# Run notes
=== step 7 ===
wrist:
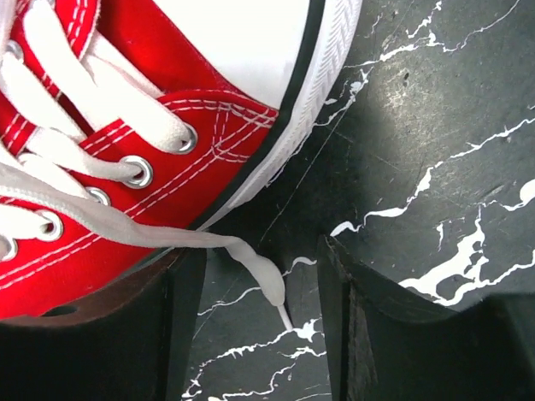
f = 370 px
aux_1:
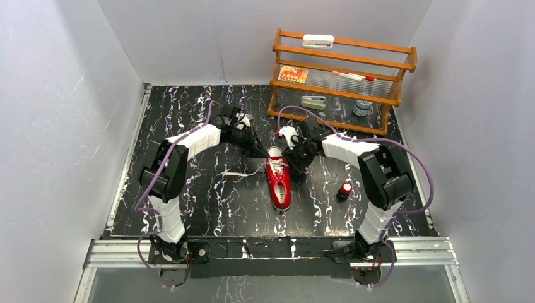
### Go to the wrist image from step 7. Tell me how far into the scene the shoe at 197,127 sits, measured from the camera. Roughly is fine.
Looks like 99 mm.

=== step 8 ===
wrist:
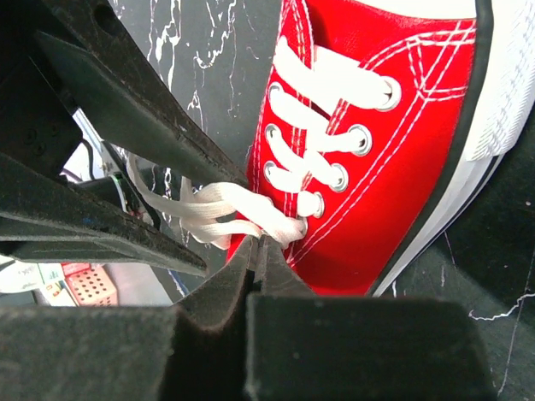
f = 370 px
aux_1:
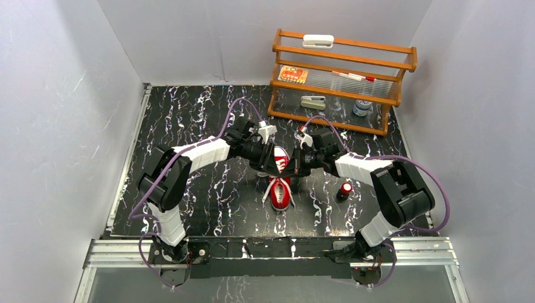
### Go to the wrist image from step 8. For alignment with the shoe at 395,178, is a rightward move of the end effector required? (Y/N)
Y

